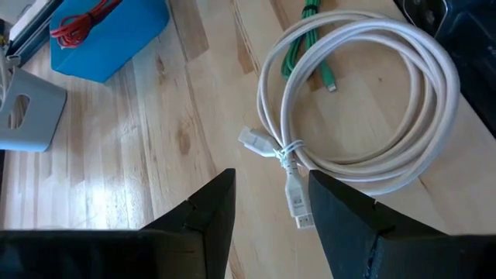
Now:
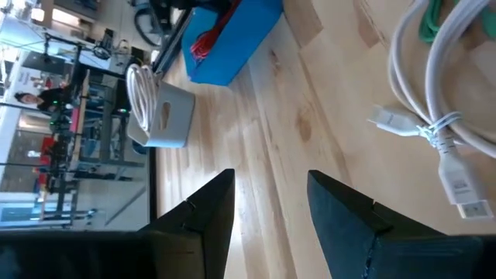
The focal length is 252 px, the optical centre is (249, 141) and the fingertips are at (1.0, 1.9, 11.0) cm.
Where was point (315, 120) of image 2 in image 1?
[194, 135]
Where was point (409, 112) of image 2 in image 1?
[270, 137]
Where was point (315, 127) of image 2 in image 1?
[194, 142]
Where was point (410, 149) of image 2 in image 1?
[267, 168]
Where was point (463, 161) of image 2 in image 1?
[300, 181]
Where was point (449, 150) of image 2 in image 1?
[293, 172]
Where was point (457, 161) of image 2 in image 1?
[297, 181]
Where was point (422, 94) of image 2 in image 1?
[279, 122]
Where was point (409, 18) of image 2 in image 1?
[274, 56]
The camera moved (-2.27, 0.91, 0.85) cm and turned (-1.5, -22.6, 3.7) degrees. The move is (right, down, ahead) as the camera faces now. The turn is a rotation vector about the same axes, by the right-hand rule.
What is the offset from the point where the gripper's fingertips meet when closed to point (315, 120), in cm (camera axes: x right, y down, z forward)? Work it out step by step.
Match in image 1: (194, 135)
Lens distortion: small
Corrected for the turn = (194, 135) rotated by (1.5, 22.6, -3.7) degrees = (294, 129)
Parallax in x = 294 - 315 = -21 px
Pixels from centre = 294 - 249 = 45 px
Depth = (focal length × move right - pixels from centre × move ahead) / parallax = (252 × (-2.27) - 45 × 0.85) / (-21) = (-572.04 - 38.25) / (-21) = -610.29 / (-21) = 29.1 cm
Right of the camera = (x - centre x) × depth / focal length = (315 - 249) × 29.1 / 252 = 7.6 cm
Down from the camera = (y - centre y) × depth / focal length = (120 - 141) × 29.1 / 252 = -2.4 cm
From the fingertips = (right, down, depth) - fingertips = (7.6, -2.4, 29.1) - (1.0, 1.9, 11.0) = (6.6, -4.3, 18.1) cm
Between the fingers? no
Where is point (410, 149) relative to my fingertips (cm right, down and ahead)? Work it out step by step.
Match in image 1: (267, 168)
Lens distortion: small, but the parallax is too slight for a reliable depth
Estimated depth ≈ 20.9 cm
Right of the camera ≈ 13.5 cm
Down from the camera ≈ 0.6 cm
From the fingertips = (right, down, depth) - fingertips = (13.5, 0.6, 20.9) - (1.0, 1.9, 11.0) = (12.5, -1.3, 9.9) cm
Between the fingers? no
